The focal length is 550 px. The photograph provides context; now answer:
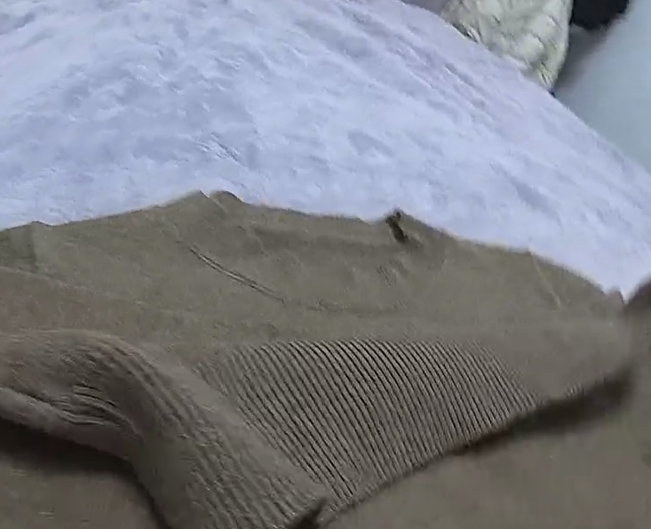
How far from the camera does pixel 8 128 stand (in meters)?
0.328

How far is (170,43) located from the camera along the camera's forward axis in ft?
1.826

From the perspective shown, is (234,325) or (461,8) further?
(461,8)

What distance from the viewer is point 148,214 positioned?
0.281m

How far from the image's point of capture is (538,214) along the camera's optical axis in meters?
0.467

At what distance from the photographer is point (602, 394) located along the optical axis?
27.1cm

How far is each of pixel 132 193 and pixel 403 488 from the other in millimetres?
224

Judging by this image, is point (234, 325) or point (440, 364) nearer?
point (440, 364)

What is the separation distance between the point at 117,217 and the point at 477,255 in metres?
0.229

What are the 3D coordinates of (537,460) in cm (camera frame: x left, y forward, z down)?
(-9.5, 21.8, 8.2)

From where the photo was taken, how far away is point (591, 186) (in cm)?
60.6

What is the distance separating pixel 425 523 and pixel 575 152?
27.26 inches

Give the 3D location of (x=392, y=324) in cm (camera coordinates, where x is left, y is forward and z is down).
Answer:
(-3.4, 27.3, 3.0)

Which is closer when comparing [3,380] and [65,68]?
[3,380]

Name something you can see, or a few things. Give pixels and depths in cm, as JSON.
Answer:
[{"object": "lilac bed cover", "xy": [191, 84], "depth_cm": 45.7}]

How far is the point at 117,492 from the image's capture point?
0.155 meters

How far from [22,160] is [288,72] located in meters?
0.342

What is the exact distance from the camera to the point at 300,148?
42.1 cm
